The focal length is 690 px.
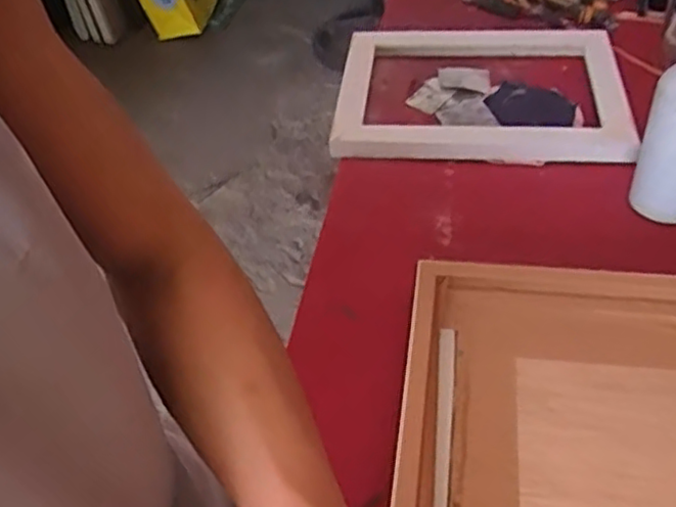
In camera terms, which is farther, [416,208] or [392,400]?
[416,208]

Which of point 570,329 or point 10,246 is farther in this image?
point 570,329

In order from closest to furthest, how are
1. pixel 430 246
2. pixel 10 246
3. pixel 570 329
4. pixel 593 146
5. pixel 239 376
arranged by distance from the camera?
pixel 10 246 < pixel 239 376 < pixel 570 329 < pixel 430 246 < pixel 593 146

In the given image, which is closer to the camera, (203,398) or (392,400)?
(203,398)

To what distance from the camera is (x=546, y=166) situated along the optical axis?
0.781 meters

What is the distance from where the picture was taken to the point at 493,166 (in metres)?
0.811

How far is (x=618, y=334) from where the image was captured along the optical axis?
0.592 meters

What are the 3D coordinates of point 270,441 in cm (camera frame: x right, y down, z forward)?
(-3.5, 9.7, 36.2)

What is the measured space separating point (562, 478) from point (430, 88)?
1.853 feet

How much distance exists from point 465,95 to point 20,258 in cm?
73.9

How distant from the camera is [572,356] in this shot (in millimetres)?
582

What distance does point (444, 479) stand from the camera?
0.500 m

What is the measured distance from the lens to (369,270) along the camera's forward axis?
2.285 feet

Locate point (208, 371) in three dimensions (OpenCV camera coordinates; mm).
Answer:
(-67, 61, 361)

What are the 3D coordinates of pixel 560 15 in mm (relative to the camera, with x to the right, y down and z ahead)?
(327, -348, 1010)

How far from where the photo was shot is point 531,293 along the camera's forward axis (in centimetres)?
61.9

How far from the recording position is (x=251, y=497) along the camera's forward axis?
365mm

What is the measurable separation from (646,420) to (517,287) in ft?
0.509

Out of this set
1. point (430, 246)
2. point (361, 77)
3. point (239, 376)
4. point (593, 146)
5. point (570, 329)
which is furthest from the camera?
point (361, 77)

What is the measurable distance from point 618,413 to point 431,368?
0.147m

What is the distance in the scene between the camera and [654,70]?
0.916 m

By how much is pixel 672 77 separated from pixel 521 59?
0.329 metres

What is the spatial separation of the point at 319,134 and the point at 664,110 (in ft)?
5.352
